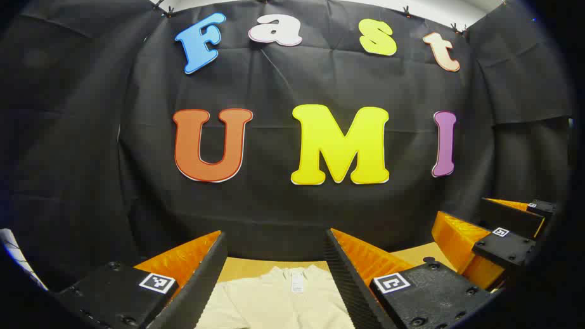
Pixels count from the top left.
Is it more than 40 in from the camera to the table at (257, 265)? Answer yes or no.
no

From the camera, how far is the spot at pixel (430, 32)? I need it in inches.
approximately 25.4 in

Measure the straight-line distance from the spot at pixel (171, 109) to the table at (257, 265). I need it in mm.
approximately 731 mm

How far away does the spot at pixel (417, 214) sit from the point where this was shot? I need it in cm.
approximately 68.0 cm

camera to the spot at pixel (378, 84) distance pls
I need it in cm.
approximately 68.3 cm

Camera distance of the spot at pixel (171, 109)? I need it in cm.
approximately 65.5 cm

